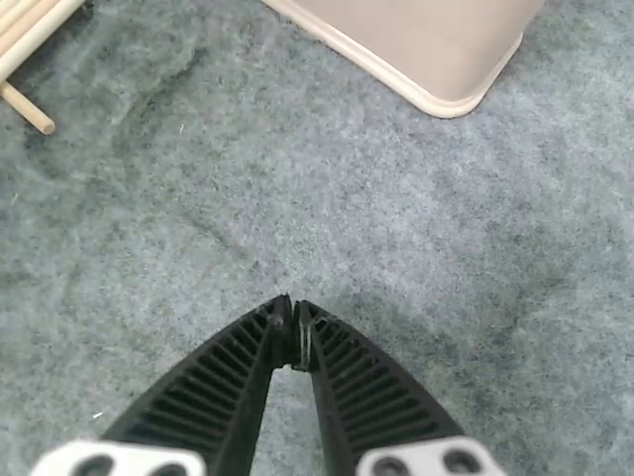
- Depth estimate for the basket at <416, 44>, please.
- About 168 mm
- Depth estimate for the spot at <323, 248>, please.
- About 166 mm
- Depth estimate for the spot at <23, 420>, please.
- About 136 mm
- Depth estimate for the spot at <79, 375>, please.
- About 142 mm
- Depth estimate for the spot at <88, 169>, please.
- About 162 mm
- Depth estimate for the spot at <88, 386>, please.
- About 142 mm
